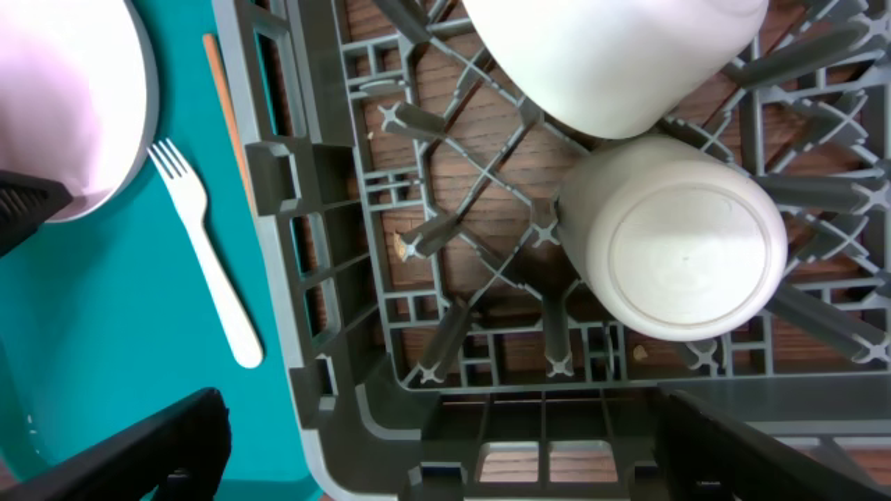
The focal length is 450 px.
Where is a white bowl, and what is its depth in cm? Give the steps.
Location: (673, 230)
Endpoints: (621, 321), (713, 158)
Size in pixels = √((713 - 621)² + (321 - 158)²) = 187 px
Actual size ≈ 5.6 cm
Distance from the camera = focal length × actual size / size in pixels = 450 × 5.6 / 187 = 13.5 cm
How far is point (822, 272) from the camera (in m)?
0.22
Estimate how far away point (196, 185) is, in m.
0.29
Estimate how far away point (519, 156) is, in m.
0.25
